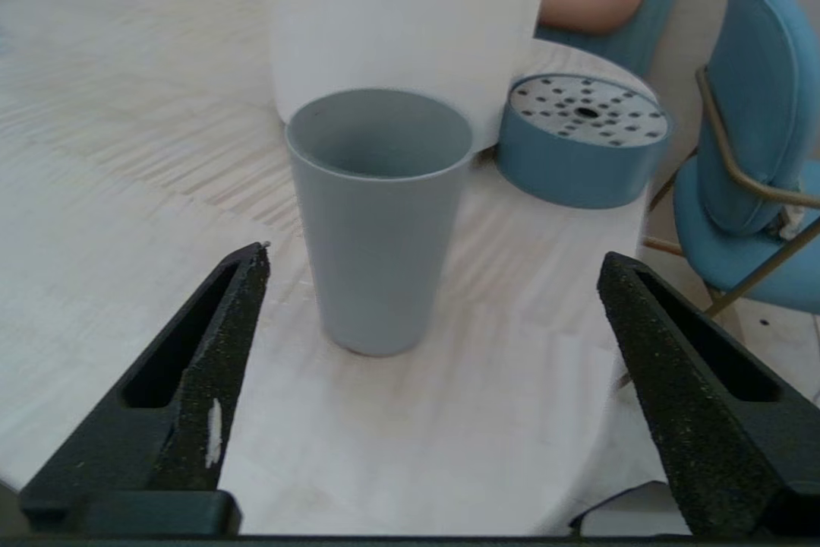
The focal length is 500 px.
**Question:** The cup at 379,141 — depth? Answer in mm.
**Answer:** 239 mm

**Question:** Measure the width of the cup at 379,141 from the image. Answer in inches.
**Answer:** 2.7 in

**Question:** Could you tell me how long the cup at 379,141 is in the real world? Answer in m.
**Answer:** 0.130 m

